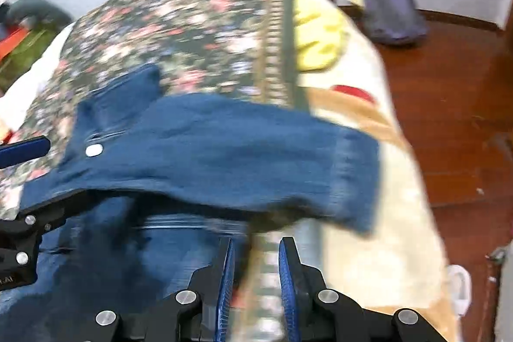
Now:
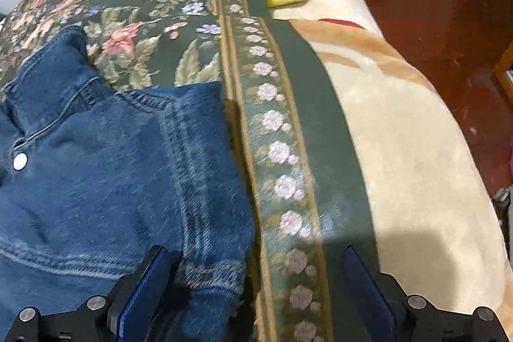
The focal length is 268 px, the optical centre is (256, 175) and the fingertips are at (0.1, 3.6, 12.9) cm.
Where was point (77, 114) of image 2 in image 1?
[152, 127]
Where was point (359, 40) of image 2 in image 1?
[354, 107]
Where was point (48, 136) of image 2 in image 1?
[125, 136]
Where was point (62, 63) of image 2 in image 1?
[144, 89]
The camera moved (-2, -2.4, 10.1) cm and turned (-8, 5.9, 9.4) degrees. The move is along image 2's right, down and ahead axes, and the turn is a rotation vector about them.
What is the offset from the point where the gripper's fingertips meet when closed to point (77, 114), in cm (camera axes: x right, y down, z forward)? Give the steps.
Match in image 1: (152, 127)
Lens distortion: too large to triangulate
Depth ≈ 17.9 cm
Right of the camera ≈ -14.6 cm
Down from the camera ≈ -5.0 cm
From the fingertips = (right, down, depth) − fingertips = (-14.6, -5.0, 17.9) − (0.1, 3.6, 12.9) = (-14.7, -8.6, 5.0) cm
Would the fingertips close on that exact spot? no
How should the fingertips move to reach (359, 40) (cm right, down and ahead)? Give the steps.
Match in image 1: (354, 107)
Lens distortion: too large to triangulate
Depth ≈ 21.2 cm
Right of the camera ≈ 9.5 cm
Down from the camera ≈ -12.5 cm
From the fingertips = (right, down, depth) − fingertips = (9.5, -12.5, 21.2) − (0.1, 3.6, 12.9) = (9.4, -16.1, 8.3) cm
Would the fingertips close on that exact spot? no
